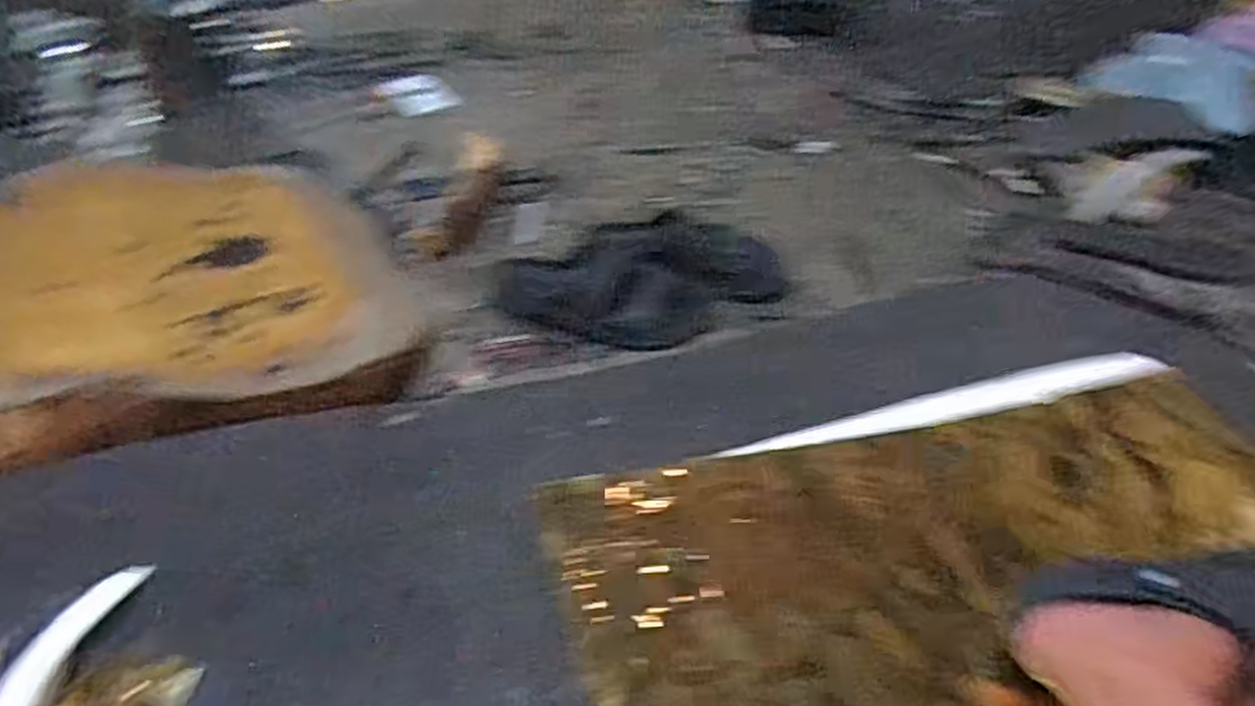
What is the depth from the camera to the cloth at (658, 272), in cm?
105.5
